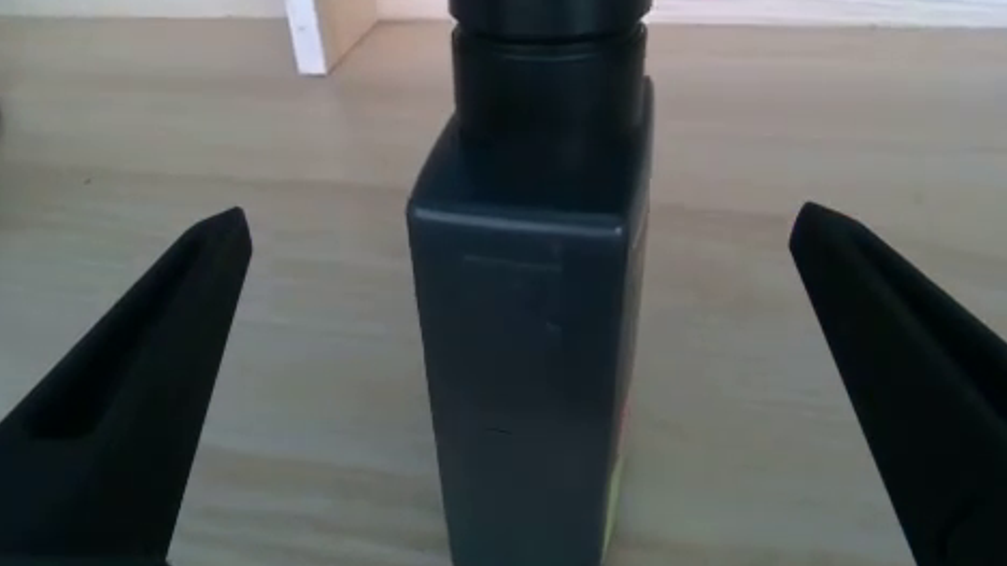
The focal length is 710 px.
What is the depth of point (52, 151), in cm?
36.1
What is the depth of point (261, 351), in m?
0.230
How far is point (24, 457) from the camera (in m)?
0.073
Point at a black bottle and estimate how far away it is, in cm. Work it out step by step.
Position in the image: (528, 199)
Edge pixels: (406, 219), (642, 243)
Size in the image = sqrt((642 - 406)^2 + (243 - 219)^2) = 237 px
Actual size: about 3.5 cm
Distance from the camera = focal length * actual size / size in the image = 710 * 3.5 / 237 = 10.5 cm
